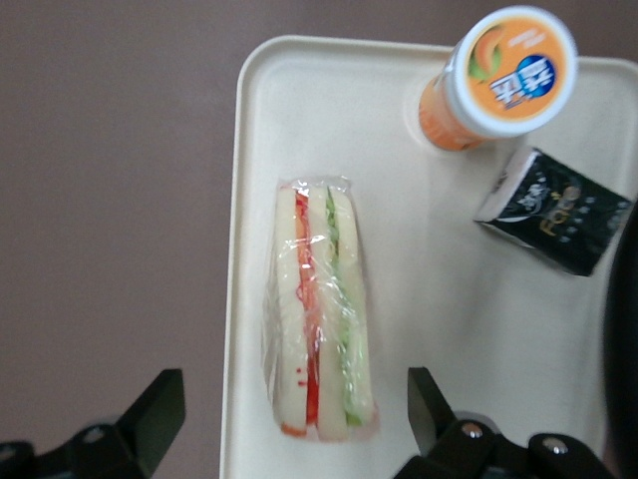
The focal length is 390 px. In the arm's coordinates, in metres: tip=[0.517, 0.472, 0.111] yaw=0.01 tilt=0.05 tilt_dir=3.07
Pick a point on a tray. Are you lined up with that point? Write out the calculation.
Tray: at (250, 150)
Spot straight below the gripper: (304, 350)
Gap right in the image ≈ -0.042 m
Gap up in the image ≈ 0.099 m
Image right, in the arm's axes = (cos(yaw), sin(yaw)) = (cos(0.01), sin(0.01)) = (1.000, 0.010)
Image up, in the arm's axes = (-sin(yaw), cos(yaw)) = (-0.010, 1.000)
Move = gap right · image right + gap up · image up = -0.042 · (1.000, 0.010) + 0.099 · (-0.010, 1.000) = (-0.043, 0.099) m
Goal = tip + move = (0.517, 0.472) + (-0.043, 0.099) = (0.474, 0.571) m
Distance to move = √((-0.043)² + 0.099²) = 0.108 m
Lined up (within 0.02 m)? 0.108 ≥ 0.02, so no
